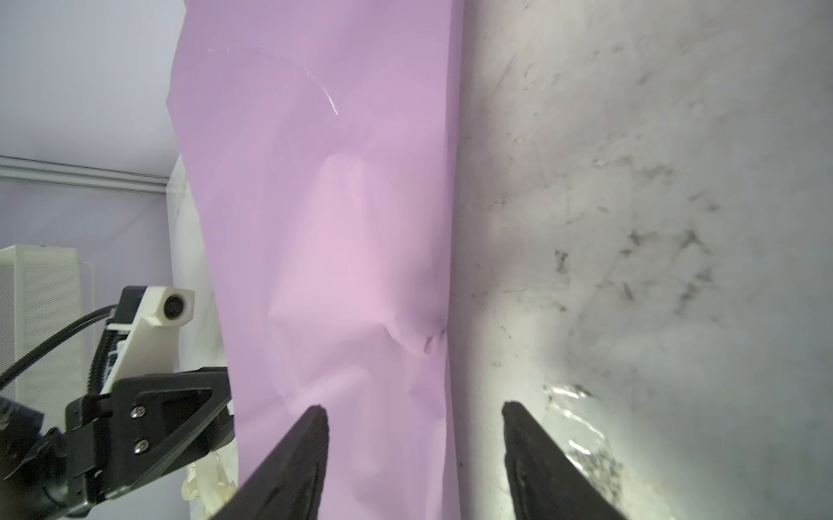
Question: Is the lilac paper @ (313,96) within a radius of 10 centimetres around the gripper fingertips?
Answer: no

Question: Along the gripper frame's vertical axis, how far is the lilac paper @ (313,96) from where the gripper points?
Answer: 8.7 centimetres up

